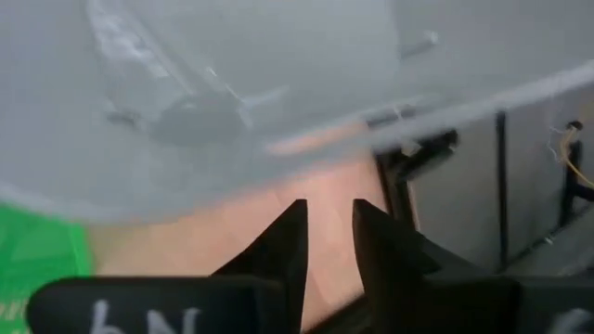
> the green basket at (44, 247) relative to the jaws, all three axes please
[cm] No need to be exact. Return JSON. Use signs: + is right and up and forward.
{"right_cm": -18, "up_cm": -7, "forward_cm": 7}
